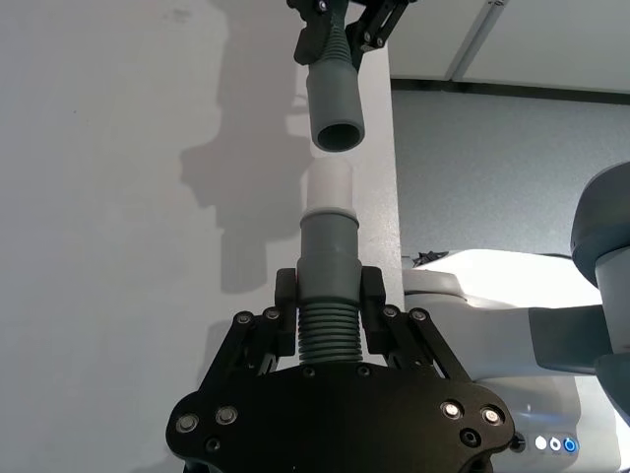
Prompt: Need depth of the socket at (335, 109) from the camera.
Response: Roughly 18.9 cm.

Prompt: Depth reading at the spot at pixel (158, 97)?
Response: Roughly 33.0 cm.

Prompt: quick check: the spot at pixel (67, 336) or the spot at pixel (258, 61) closer to cam?
Response: The spot at pixel (67, 336).

